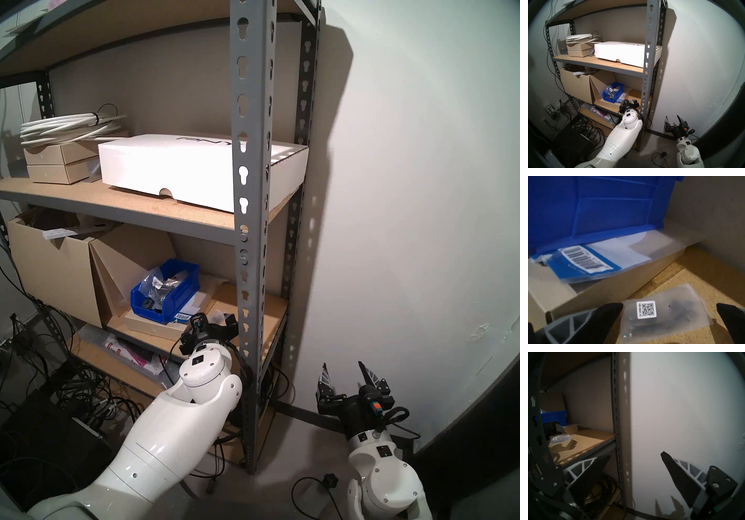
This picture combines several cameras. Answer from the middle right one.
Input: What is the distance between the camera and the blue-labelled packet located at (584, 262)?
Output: 11.3cm.
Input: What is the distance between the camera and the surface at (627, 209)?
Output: 15.5cm.
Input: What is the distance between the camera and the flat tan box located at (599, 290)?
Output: 11.3cm.
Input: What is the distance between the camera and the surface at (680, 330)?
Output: 13.3cm.
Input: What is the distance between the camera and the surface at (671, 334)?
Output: 12.9cm.
